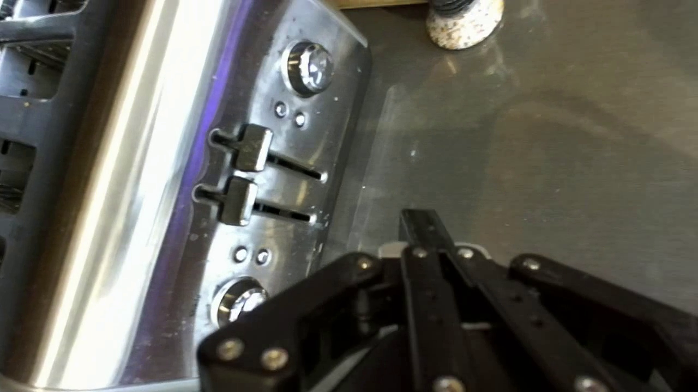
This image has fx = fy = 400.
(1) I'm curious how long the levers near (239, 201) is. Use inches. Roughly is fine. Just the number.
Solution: 1
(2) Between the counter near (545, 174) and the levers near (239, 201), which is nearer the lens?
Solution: levers
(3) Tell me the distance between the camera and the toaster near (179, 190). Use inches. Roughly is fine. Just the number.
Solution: 9
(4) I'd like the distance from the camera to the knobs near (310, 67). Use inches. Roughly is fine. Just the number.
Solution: 11
